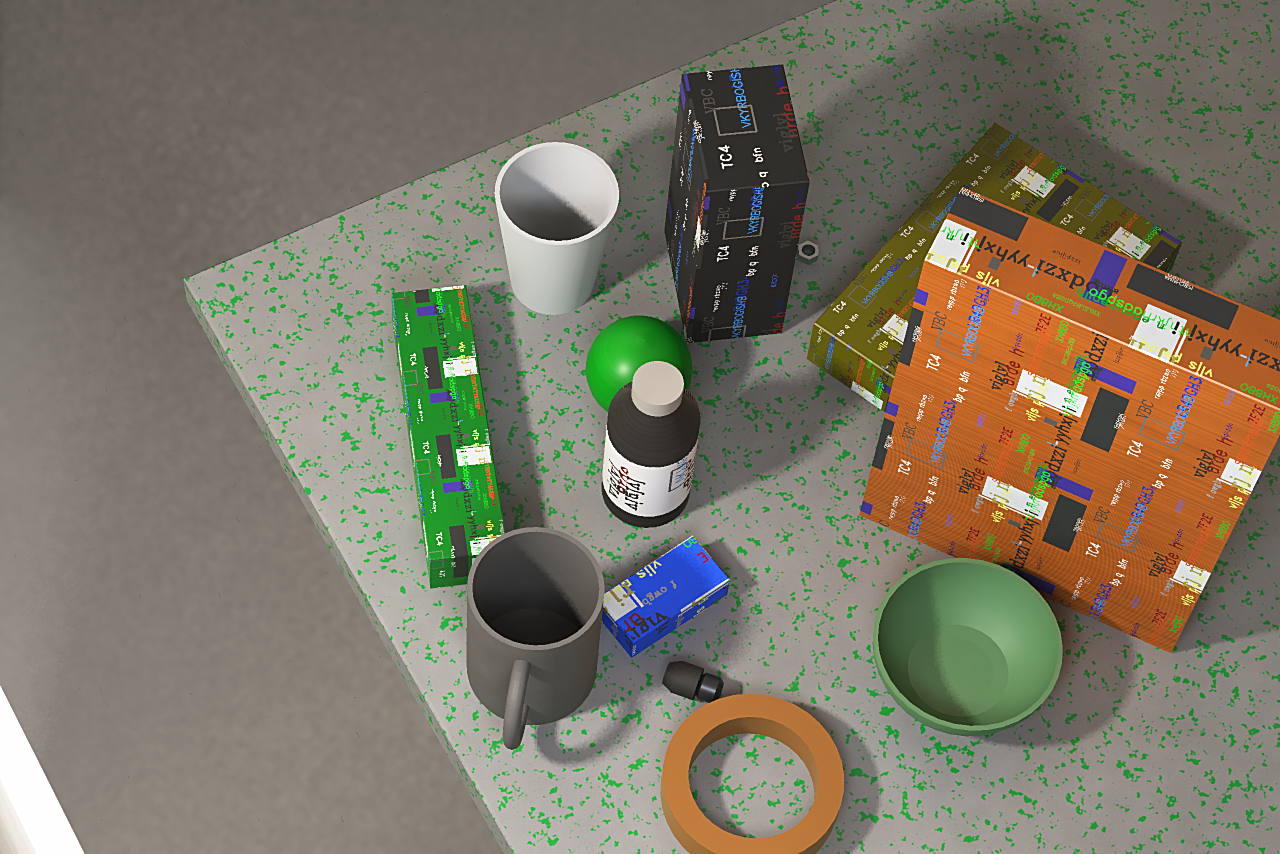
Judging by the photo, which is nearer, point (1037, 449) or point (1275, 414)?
point (1275, 414)

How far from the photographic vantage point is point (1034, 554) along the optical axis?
173.3 cm

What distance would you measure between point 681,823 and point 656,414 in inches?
9.32

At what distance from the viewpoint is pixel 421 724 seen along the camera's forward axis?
2.692 metres

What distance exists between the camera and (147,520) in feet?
9.129

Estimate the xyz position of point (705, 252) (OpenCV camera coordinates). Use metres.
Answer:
(0.040, -0.106, 1.755)

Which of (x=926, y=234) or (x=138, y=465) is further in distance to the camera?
(x=138, y=465)

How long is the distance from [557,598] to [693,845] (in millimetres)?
172

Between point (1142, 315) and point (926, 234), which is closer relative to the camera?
point (1142, 315)

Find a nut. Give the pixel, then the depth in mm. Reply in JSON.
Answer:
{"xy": [808, 247], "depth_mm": 1884}

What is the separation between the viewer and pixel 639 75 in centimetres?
308.0

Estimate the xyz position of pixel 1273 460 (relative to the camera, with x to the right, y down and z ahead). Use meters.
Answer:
(0.401, 0.021, 1.827)

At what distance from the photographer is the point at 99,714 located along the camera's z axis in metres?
2.679

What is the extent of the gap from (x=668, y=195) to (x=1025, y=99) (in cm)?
27.6

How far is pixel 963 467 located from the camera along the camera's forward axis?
1690 mm

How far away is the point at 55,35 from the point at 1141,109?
1.479m

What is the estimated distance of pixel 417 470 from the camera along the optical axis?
1.745 m

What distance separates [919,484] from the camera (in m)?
1.727
